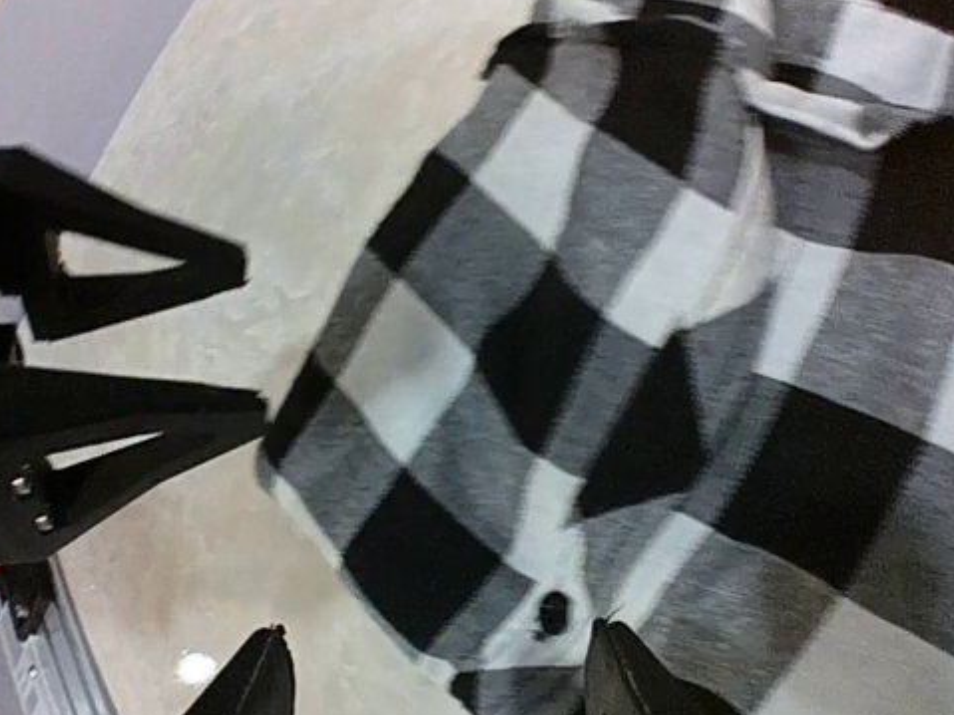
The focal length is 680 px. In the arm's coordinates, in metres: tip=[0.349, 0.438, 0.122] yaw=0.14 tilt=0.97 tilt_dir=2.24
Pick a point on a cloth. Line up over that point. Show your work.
Cloth: pixel (688, 357)
Spot straight below the gripper: (622, 612)
Offset right in the image ≈ 0.024 m
Offset up in the image ≈ 0.059 m
Image right, in the arm's axes = (cos(yaw), sin(yaw)) = (cos(0.14), sin(0.14)) = (0.990, 0.140)
Image up, in the arm's axes = (-sin(yaw), cos(yaw)) = (-0.140, 0.990)
Move = offset right × image right + offset up × image up = 0.024 × (0.990, 0.140) + 0.059 × (-0.140, 0.990) = (0.015, 0.062) m
New position = tip + move = (0.349, 0.438) + (0.015, 0.062) = (0.364, 0.500) m
Distance to move = √(0.015² + 0.062²) = 0.064 m
Already lined up (within 0.02 m)? 0.064 ≥ 0.02, so no
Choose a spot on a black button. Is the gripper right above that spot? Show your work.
Black button: pixel (554, 610)
Spot straight below the gripper: (622, 612)
Offset right in the image ≈ -0.022 m
Offset up in the image ≈ 0.000 m
Image right, in the arm's axes = (cos(yaw), sin(yaw)) = (cos(0.14), sin(0.14)) = (0.990, 0.140)
Image up, in the arm's axes = (-sin(yaw), cos(yaw)) = (-0.140, 0.990)
Move = offset right × image right + offset up × image up = -0.022 × (0.990, 0.140) + 0.000 × (-0.140, 0.990) = (-0.022, -0.003) m
New position = tip + move = (0.349, 0.438) + (-0.022, -0.003) = (0.327, 0.435) m
Distance to move = √((-0.022)² + (-0.003)²) = 0.022 m
Lined up (within 0.02 m)? 0.022 ≥ 0.02, so no
